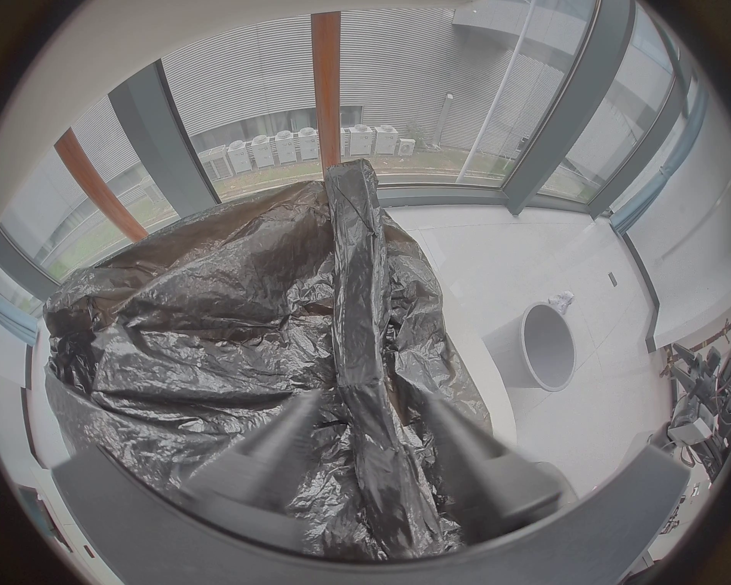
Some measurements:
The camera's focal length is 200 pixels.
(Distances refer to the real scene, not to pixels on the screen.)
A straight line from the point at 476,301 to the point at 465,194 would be 51.8 cm long.
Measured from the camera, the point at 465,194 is 80.7 cm away.
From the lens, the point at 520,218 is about 89.8 cm away.
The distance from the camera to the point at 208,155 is 40.8 cm.
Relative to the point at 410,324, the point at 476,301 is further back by 53.1 cm.
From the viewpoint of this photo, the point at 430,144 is 58.5 cm away.
